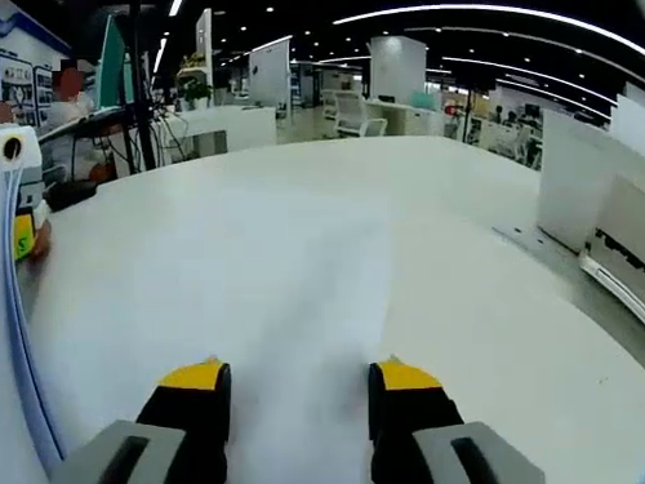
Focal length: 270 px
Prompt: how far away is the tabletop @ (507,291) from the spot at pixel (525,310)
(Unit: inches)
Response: approx. 1.0 in

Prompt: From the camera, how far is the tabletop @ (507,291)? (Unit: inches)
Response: approx. 7.0 in

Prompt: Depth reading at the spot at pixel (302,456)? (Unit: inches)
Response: approx. 3.5 in

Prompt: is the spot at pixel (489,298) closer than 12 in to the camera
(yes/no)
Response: yes

